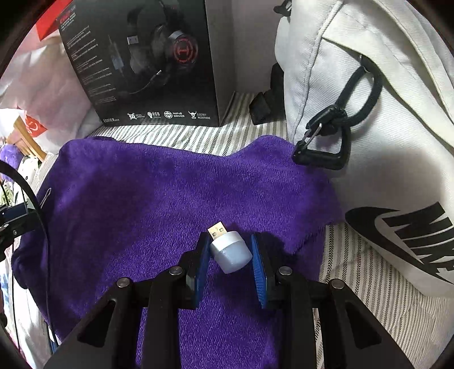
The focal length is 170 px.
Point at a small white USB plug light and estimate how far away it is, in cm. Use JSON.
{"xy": [230, 253], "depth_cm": 10.2}
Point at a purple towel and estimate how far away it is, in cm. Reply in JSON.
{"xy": [123, 209], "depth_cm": 14.7}
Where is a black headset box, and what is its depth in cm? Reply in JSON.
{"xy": [149, 62], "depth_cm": 12.8}
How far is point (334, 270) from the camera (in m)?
0.115
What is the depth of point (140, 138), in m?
0.202
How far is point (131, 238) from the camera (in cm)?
13.3
